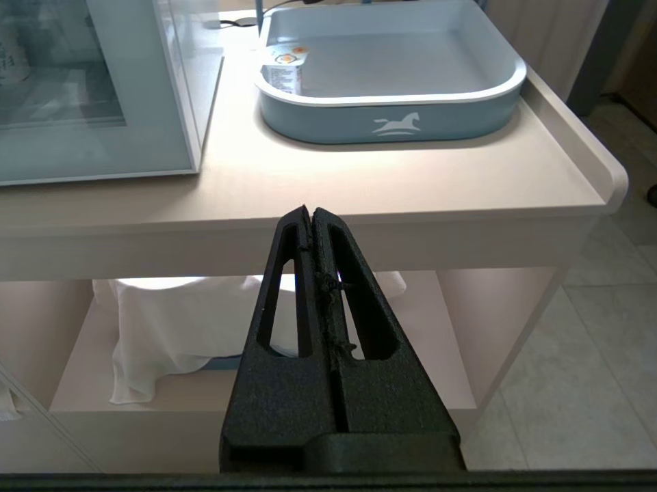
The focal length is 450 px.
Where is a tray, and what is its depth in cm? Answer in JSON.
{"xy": [389, 110], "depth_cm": 53.5}
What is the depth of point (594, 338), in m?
1.350
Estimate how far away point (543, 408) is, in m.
1.226
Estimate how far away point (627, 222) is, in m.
1.636
